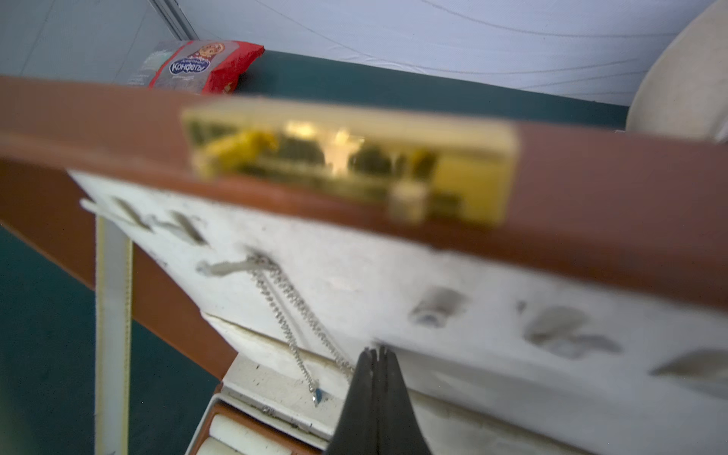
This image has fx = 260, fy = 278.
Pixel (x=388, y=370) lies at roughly 0.083 meters from the camera.
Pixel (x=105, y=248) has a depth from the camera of 0.096 meters.
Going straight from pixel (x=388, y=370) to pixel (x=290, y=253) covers 0.048 meters.
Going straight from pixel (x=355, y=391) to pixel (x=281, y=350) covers 0.070 meters.
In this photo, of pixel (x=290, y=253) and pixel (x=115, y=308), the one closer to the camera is pixel (x=290, y=253).
